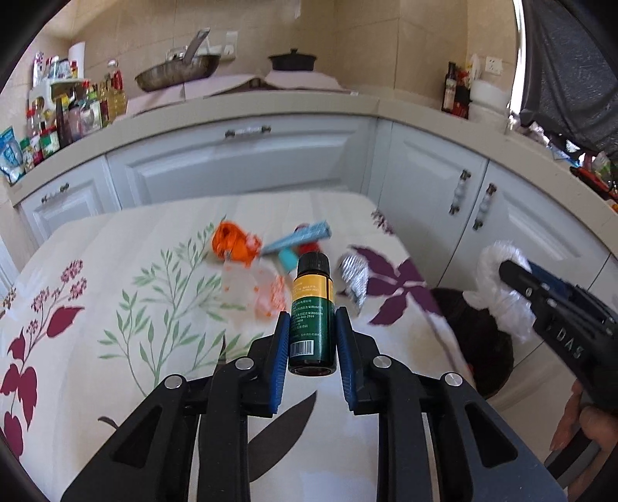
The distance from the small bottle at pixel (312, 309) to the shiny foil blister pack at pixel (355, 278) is 12 centimeters.
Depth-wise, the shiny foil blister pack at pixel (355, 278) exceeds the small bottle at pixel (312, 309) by 12 centimeters.
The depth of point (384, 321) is 21 centimeters.
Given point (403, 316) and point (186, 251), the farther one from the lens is point (186, 251).
